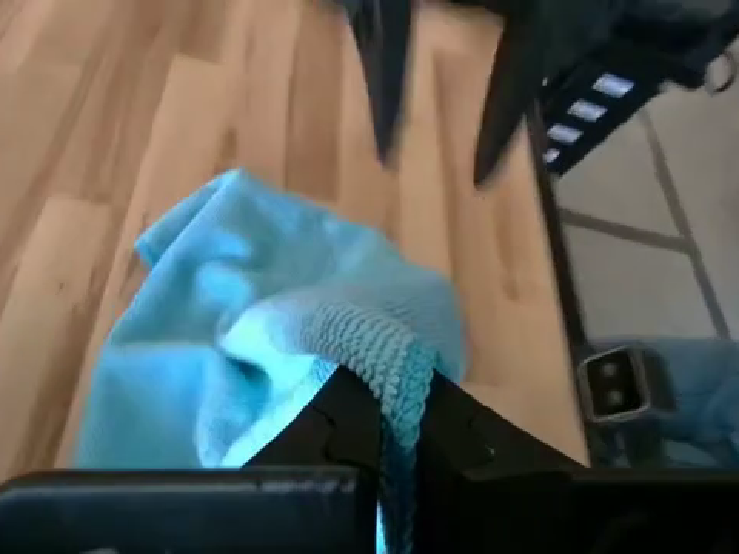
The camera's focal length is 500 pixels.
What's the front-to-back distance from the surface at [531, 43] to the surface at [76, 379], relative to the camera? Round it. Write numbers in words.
Eight centimetres.

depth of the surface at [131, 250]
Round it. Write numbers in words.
Twenty-nine centimetres.

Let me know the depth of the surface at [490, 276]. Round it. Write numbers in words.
Thirty-nine centimetres.

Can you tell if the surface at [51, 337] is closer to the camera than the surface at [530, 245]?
Yes.

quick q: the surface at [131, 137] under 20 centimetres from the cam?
No.

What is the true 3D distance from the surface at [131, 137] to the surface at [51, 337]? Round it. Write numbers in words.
Fourteen centimetres.

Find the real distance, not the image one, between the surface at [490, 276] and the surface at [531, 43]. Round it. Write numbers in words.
Twenty-three centimetres.

